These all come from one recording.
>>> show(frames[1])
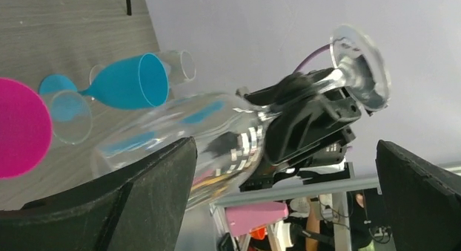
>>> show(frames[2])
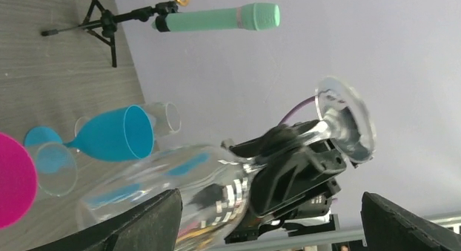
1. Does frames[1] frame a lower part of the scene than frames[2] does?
yes
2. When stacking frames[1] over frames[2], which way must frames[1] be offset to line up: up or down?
down
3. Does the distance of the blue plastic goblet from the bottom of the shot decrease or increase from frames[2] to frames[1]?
increase
